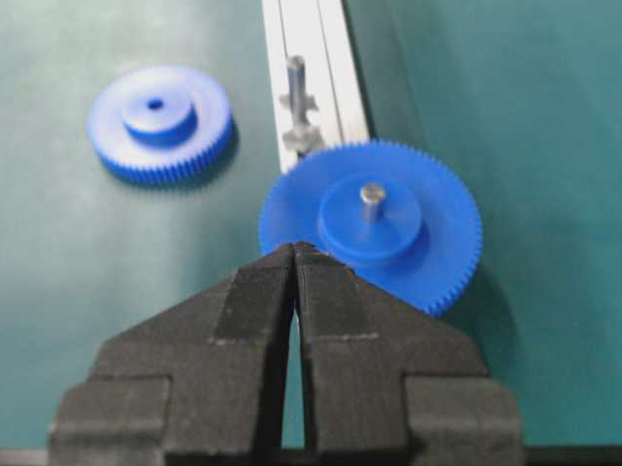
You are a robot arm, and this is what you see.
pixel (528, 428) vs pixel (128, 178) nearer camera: Pixel (528, 428).
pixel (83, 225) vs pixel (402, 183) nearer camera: Pixel (402, 183).
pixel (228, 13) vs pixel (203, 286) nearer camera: Pixel (203, 286).
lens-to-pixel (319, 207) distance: 34.3 cm.
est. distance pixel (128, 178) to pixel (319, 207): 15.0 cm.
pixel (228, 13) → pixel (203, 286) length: 24.7 cm.
